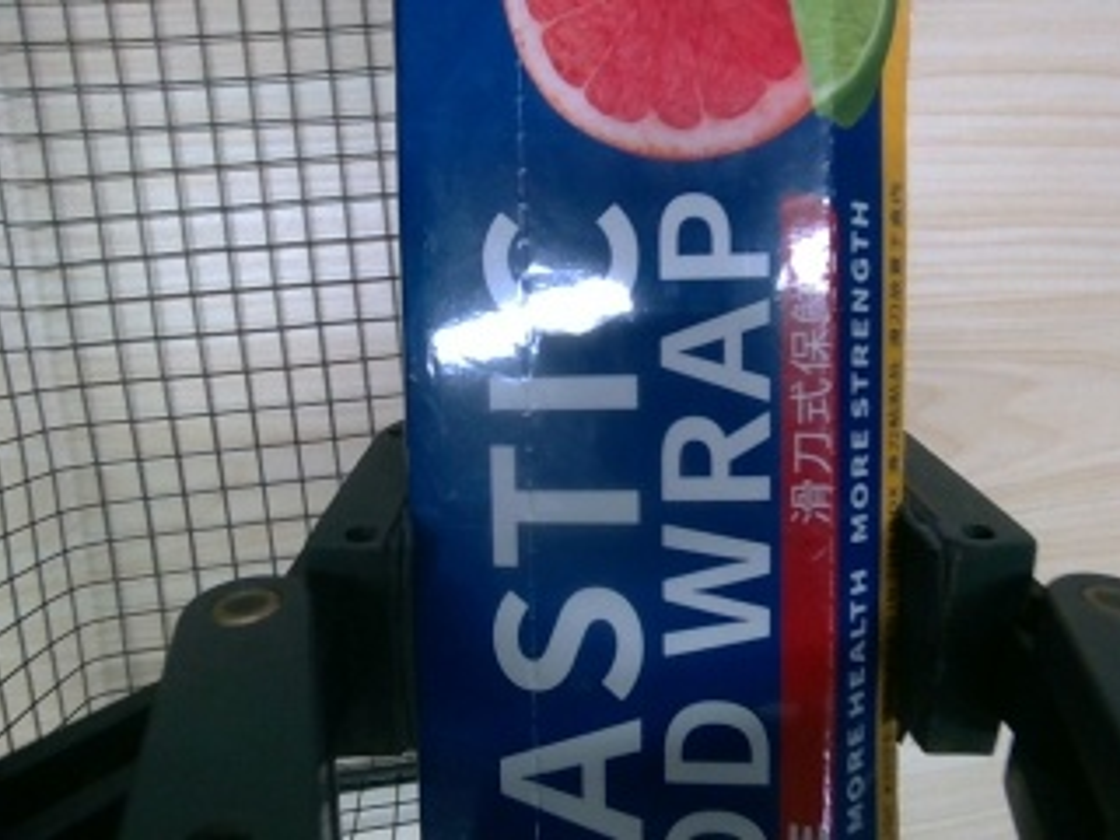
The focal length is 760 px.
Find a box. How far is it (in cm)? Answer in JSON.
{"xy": [652, 183], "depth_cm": 7.1}
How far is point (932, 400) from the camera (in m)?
0.278
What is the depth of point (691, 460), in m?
0.073
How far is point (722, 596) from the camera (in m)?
0.074
